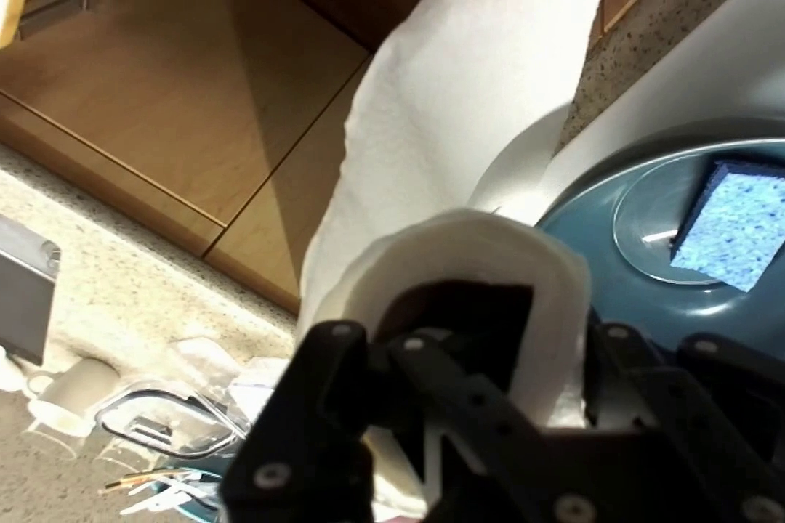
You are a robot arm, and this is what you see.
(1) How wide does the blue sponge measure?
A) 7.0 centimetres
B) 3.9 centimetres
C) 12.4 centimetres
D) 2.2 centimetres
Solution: A
